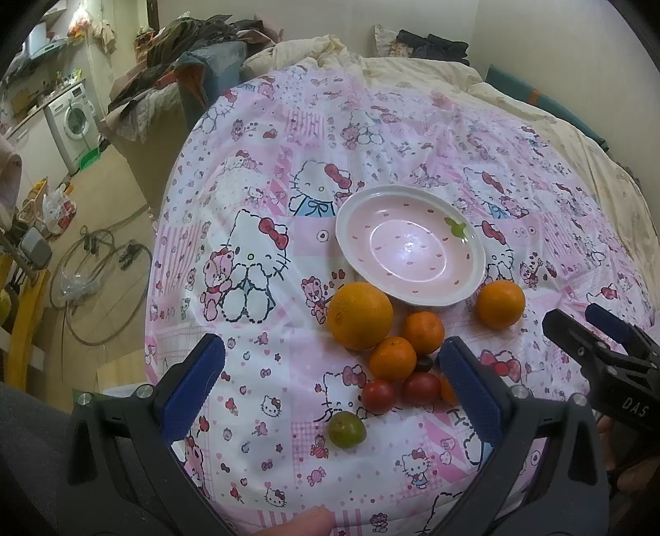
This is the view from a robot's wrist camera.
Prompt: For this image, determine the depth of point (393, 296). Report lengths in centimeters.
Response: 24.1

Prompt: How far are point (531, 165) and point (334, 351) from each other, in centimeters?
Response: 69.7

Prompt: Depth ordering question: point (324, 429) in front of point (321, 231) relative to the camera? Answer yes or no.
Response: yes

